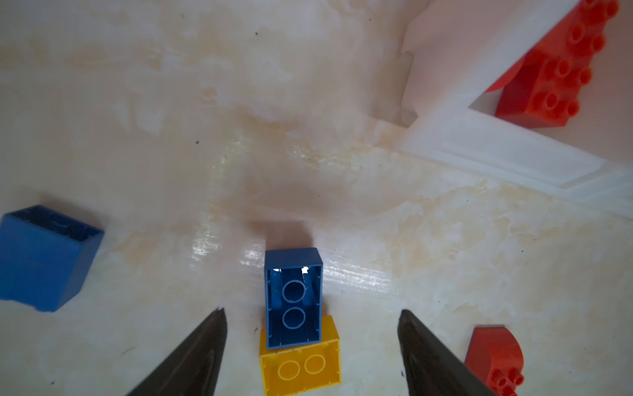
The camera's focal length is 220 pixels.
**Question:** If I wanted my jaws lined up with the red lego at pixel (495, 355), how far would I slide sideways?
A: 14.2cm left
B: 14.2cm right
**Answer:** B

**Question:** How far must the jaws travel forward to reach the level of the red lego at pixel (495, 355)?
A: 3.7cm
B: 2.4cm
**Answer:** A

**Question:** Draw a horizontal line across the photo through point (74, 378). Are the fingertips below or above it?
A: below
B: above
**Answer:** B

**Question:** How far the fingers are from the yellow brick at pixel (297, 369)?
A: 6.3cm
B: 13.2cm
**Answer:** A

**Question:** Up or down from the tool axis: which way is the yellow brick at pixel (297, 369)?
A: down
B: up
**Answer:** A

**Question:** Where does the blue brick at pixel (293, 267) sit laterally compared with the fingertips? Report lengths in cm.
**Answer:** 0.9cm left.

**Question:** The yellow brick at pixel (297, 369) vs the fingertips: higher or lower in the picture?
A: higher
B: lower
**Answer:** B

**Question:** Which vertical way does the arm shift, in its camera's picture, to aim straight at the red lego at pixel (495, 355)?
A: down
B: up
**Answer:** A

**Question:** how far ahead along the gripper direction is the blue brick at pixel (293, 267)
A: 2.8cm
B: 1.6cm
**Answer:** A

